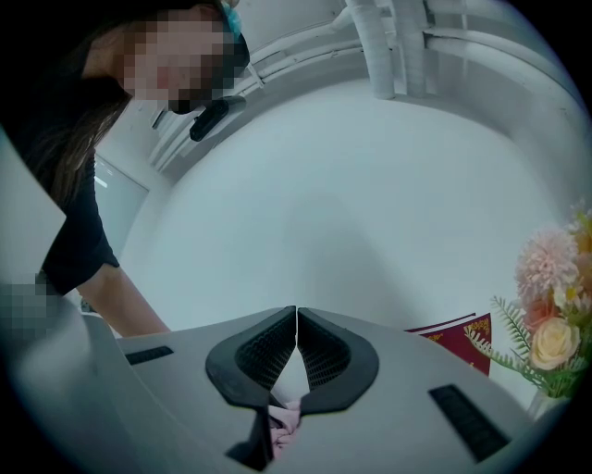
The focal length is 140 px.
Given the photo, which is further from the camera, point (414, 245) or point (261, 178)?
point (261, 178)

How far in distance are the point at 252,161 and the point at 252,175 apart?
12.4 cm

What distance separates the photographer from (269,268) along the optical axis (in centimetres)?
37.5

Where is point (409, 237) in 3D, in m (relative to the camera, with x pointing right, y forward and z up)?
(0.242, 0.253, -0.003)

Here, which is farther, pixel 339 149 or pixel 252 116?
pixel 252 116

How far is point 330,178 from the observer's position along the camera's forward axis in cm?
40.8

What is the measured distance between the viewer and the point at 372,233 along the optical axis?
0.293 m

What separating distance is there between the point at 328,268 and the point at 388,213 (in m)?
0.192

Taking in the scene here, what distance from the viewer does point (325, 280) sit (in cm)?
30.0

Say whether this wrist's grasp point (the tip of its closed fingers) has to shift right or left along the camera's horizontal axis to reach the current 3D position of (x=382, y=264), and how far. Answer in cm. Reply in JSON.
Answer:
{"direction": "right", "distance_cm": 18.5}

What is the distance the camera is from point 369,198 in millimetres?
328

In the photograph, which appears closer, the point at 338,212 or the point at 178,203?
the point at 338,212

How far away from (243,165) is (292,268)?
0.666 meters

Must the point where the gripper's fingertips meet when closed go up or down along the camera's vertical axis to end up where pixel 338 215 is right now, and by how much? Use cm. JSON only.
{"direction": "up", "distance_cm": 10.6}

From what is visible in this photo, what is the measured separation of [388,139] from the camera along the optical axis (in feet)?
1.227

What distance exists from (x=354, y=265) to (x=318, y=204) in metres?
0.196

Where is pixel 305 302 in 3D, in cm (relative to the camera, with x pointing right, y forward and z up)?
(2.0, 29.8, -15.0)

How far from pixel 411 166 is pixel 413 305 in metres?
0.361

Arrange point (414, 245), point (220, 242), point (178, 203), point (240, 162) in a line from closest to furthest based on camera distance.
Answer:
1. point (414, 245)
2. point (220, 242)
3. point (240, 162)
4. point (178, 203)

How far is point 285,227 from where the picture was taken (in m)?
0.407

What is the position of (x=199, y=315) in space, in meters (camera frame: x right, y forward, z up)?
(-0.368, 0.423, -0.300)

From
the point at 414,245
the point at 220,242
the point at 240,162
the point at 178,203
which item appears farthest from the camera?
the point at 178,203

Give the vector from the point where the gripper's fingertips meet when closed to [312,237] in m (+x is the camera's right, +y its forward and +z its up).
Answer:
(0.047, 0.249, 0.049)

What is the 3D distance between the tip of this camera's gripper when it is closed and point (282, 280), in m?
0.246

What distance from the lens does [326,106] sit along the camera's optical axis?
2.132 feet

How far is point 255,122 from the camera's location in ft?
3.327

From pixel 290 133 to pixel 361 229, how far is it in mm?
651
